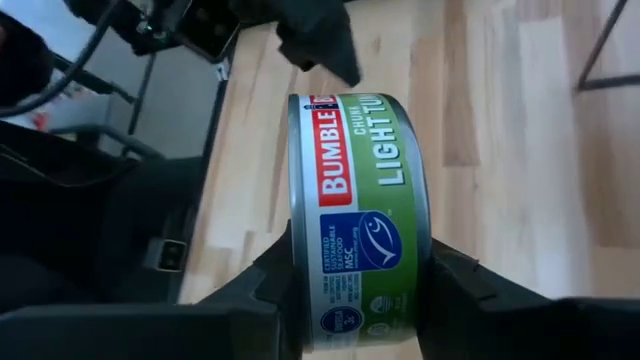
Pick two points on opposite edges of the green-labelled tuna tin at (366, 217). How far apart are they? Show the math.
True size ~ 3.5 cm
Endpoints: (292, 223), (428, 213)
Size in pixels = sqrt((428 - 292)**2 + (223 - 213)**2) = 136 px
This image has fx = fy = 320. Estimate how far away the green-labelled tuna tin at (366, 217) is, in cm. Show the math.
Depth = focal length * true size / size in pixels = 320 * 3.5 / 136 = 8.2 cm
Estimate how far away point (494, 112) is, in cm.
38.1
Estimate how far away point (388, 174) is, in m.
0.083
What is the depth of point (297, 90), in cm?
52.4
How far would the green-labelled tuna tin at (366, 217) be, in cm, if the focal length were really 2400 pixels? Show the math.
Depth = focal length * true size / size in pixels = 2400 * 3.5 / 136 = 61.8 cm
